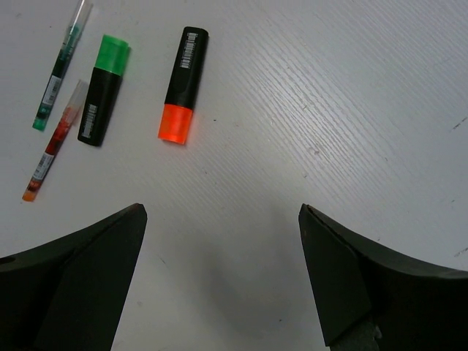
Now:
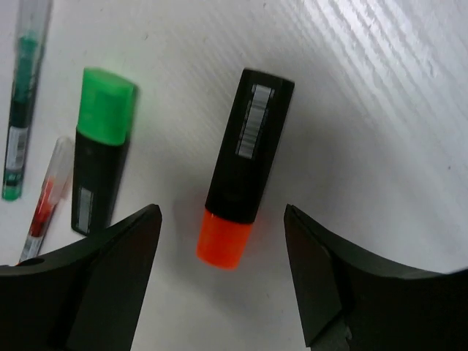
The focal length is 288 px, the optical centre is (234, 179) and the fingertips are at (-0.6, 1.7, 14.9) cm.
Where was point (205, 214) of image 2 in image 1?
[164, 108]
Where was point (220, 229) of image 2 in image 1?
[172, 113]
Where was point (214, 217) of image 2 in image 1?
[168, 105]
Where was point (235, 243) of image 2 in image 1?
[182, 121]
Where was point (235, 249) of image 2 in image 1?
[182, 127]
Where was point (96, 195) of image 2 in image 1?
[99, 108]
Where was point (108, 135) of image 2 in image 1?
[112, 67]
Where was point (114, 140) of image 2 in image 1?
[115, 71]
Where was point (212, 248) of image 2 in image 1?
[167, 128]
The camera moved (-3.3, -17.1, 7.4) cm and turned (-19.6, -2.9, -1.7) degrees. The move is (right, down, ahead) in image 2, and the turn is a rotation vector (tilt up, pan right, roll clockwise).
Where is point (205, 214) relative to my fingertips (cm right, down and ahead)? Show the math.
Match in image 1: (164, 108)
Lens distortion: small
Without the rotation = (164, 108) rotated by (19.6, 2.9, 1.7) degrees = (173, -12)
Disparity in y = -12 - 214 = -226 px
Pixels from centre = -12 - 179 = -191 px
Depth = (focal length * move down - pixels from centre * move ahead) / disparity = (288 * (-17.1) - (-191) * 7.4) / (-226) = (-4924.8 - (-1413.4)) / (-226) = -3511.4 / (-226) = 15.5 cm
Right of the camera = (x - centre x) * depth / focal length = (205 - 234) * 15.5 / 288 = -1.6 cm
Down from the camera = (y - centre y) * depth / focal length = (214 - 179) * 15.5 / 288 = 1.9 cm
From the fingertips = (right, down, depth) - fingertips = (-1.6, 1.9, 15.5) - (-0.6, 1.7, 14.9) = (-1.0, 0.2, 0.6) cm
Between the fingers? yes
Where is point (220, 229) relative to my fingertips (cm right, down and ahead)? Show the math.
Match in image 1: (172, 113)
Lens distortion: small
Without the rotation = (172, 113) rotated by (19.6, 2.9, 1.7) degrees = (183, -5)
Disparity in y = -5 - 229 = -234 px
Pixels from centre = -5 - 179 = -184 px
Depth = (focal length * move down - pixels from centre * move ahead) / disparity = (288 * (-17.1) - (-184) * 7.4) / (-234) = (-4924.8 - (-1361.6)) / (-234) = -3563.2 / (-234) = 15.2 cm
Right of the camera = (x - centre x) * depth / focal length = (220 - 234) * 15.2 / 288 = -0.7 cm
Down from the camera = (y - centre y) * depth / focal length = (229 - 179) * 15.2 / 288 = 2.6 cm
From the fingertips = (right, down, depth) - fingertips = (-0.7, 2.6, 15.2) - (-0.6, 1.7, 14.9) = (-0.1, 0.9, 0.3) cm
Between the fingers? yes
